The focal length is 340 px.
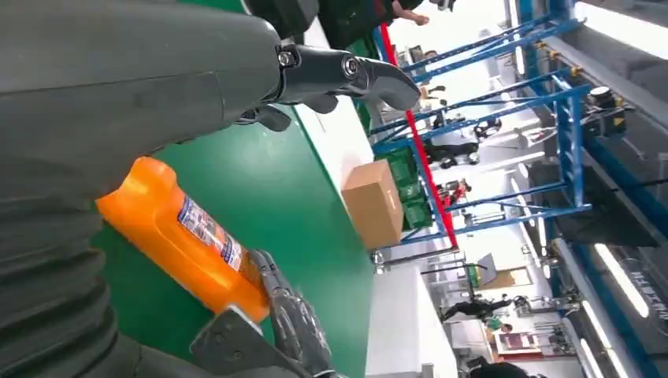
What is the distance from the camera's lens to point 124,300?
0.326 metres

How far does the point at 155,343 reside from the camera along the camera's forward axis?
34.5cm

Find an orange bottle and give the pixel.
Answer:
(185, 237)
